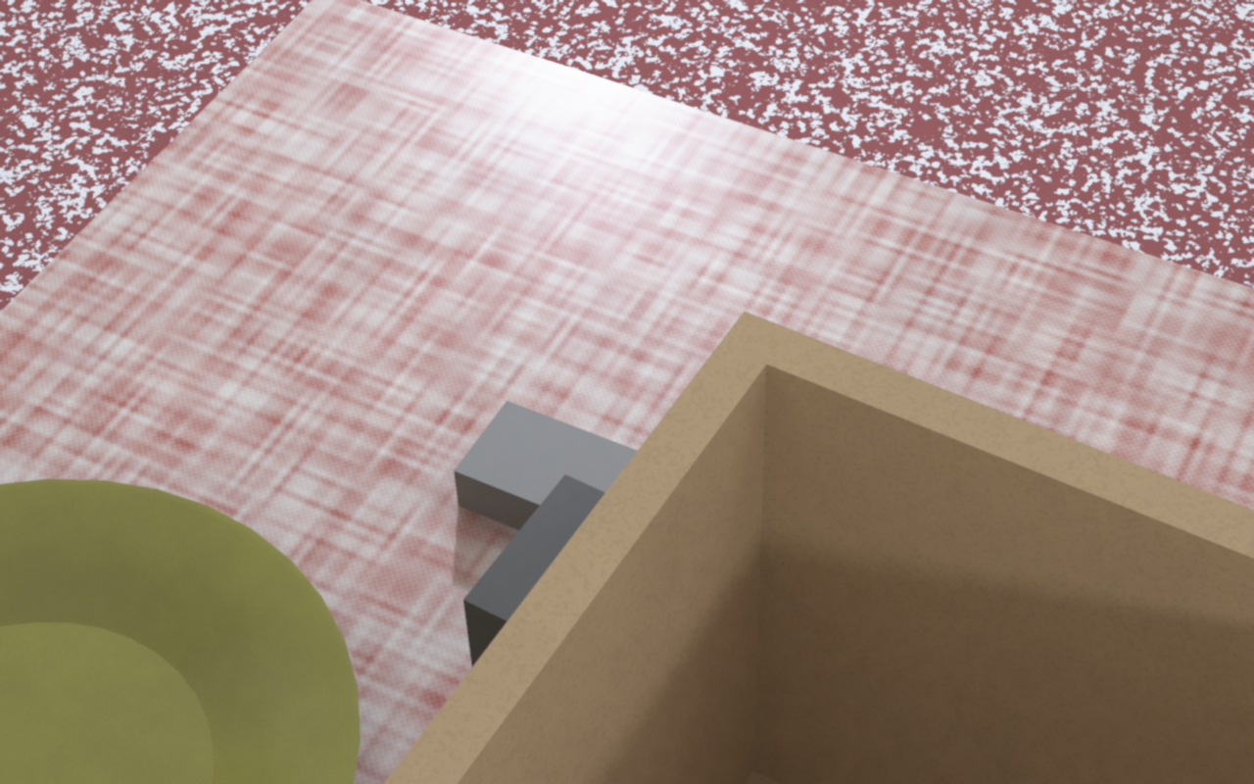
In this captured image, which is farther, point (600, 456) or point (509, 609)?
point (600, 456)

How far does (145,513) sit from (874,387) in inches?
10.75

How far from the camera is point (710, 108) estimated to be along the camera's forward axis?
2.073 metres

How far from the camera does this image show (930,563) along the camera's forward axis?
518mm

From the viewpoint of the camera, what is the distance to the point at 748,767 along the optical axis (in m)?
0.618

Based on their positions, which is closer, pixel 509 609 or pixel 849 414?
pixel 849 414

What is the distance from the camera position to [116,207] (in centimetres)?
79.5

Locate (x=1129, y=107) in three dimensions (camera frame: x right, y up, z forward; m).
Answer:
(0.467, 0.265, 2.059)

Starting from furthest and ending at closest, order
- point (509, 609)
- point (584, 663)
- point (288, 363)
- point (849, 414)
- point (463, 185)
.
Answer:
point (463, 185) > point (288, 363) > point (509, 609) > point (849, 414) > point (584, 663)

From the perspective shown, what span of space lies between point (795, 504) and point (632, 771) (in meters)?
0.074

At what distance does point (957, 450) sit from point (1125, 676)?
7.1 centimetres

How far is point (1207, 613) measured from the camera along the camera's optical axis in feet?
1.572

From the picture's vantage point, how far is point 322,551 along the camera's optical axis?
68.5 centimetres

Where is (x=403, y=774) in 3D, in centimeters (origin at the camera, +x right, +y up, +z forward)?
(-4.3, -7.4, 42.9)

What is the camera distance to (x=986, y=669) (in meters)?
0.535

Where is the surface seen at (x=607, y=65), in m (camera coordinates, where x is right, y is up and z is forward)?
(-0.018, 0.313, 2.120)

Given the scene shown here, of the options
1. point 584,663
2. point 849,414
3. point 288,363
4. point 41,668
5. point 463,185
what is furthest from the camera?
point 463,185

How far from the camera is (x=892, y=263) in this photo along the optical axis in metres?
0.765

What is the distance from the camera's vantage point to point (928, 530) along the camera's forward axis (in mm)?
511

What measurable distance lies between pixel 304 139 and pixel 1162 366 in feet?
1.050

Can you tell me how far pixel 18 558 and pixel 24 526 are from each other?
0.010 m

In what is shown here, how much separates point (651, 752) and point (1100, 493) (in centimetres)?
12.9

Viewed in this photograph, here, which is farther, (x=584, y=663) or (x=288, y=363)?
(x=288, y=363)
